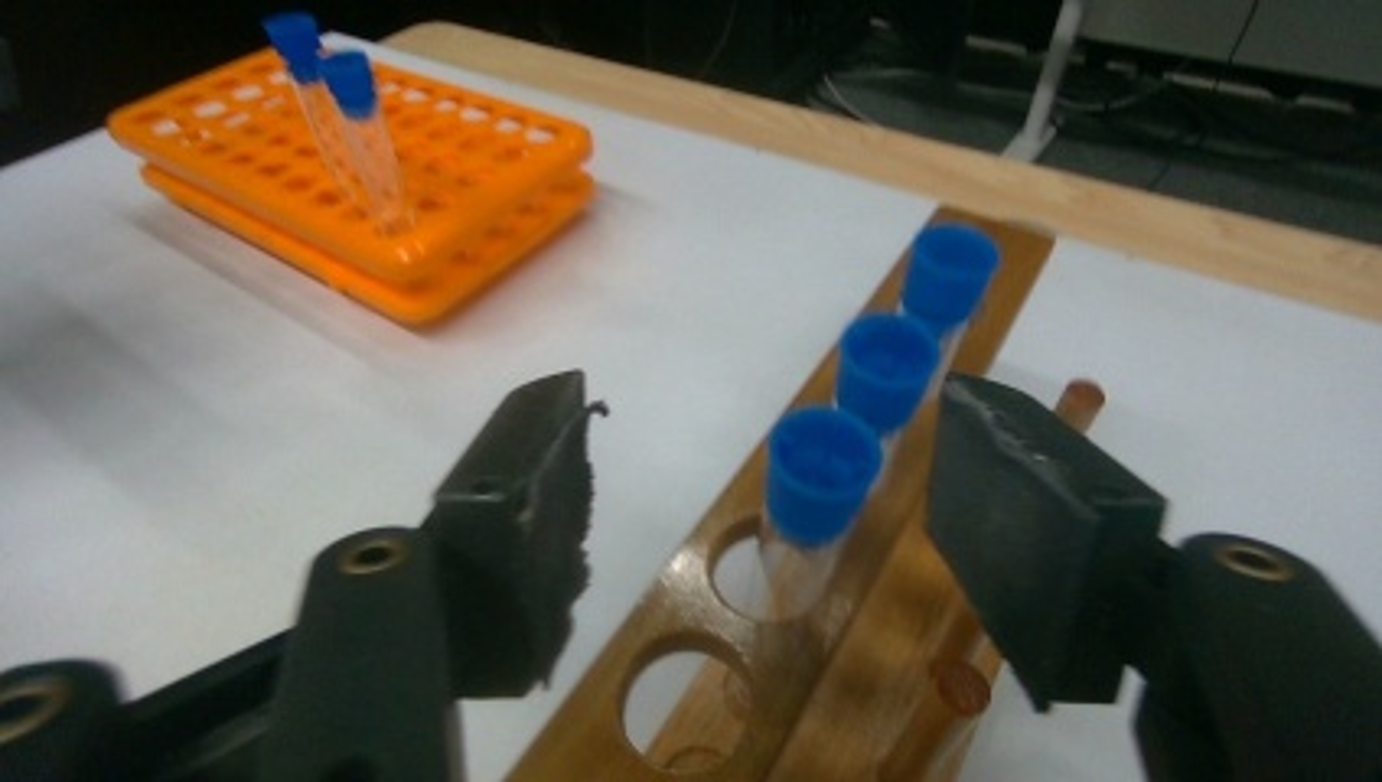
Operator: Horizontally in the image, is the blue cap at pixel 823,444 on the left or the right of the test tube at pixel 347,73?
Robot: right
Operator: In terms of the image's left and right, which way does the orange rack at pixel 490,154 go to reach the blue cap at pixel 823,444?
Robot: right
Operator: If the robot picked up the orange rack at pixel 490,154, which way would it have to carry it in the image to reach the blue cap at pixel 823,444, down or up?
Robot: down
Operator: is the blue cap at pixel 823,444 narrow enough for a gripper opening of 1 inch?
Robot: yep
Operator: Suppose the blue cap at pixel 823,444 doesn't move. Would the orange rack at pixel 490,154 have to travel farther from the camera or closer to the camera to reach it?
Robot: closer
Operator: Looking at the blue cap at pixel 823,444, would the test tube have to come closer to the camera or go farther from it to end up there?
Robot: closer
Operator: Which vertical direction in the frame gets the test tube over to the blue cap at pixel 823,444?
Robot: down
